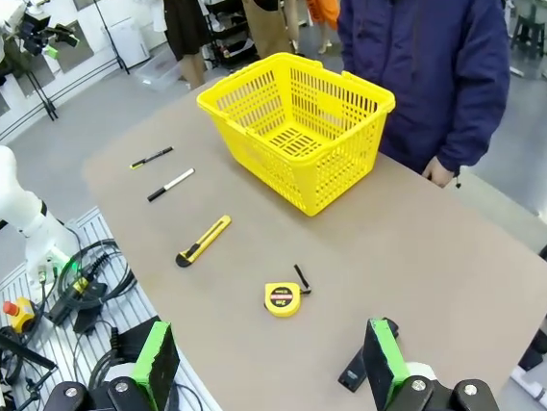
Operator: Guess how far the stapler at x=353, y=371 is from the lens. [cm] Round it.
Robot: 45 cm
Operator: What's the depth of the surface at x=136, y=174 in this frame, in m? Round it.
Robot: 0.90 m
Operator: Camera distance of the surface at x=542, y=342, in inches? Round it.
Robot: 45 in
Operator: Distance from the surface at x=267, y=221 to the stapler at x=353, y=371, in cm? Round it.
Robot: 35 cm
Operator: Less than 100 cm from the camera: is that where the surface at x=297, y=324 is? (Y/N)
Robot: Y
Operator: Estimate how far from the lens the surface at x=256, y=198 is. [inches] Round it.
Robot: 30 in
